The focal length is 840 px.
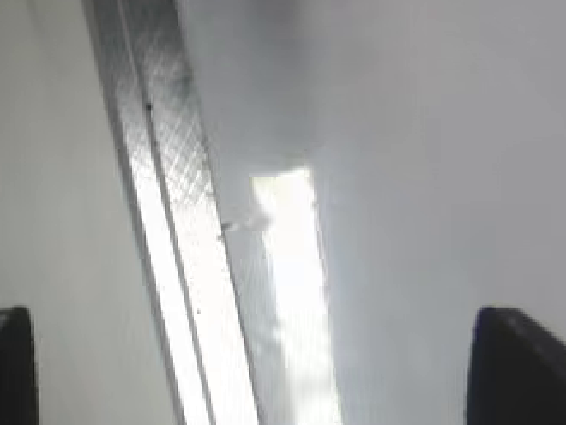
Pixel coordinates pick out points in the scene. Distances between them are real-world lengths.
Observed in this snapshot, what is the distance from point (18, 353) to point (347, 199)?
9.7 cm

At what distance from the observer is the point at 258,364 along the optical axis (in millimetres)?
203

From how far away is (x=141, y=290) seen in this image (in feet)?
0.633

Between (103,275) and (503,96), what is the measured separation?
0.322 feet

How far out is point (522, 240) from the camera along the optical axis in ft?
0.669

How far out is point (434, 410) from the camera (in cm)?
21.4

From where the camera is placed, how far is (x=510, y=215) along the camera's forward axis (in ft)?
0.660

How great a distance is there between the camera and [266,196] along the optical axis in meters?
0.190

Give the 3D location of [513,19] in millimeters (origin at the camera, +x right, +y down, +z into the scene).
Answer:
(50, -42, 186)

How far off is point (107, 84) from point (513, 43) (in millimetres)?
89

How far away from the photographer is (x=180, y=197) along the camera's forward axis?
0.186 metres

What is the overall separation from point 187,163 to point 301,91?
0.097ft

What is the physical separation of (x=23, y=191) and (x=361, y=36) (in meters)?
0.081

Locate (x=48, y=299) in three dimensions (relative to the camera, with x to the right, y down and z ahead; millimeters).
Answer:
(-53, 20, 190)

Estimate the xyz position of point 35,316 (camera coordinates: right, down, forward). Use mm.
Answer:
(-56, 24, 190)

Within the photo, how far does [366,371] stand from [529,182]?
0.059 metres

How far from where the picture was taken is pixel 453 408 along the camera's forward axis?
0.706ft

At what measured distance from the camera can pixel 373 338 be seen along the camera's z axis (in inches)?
8.08
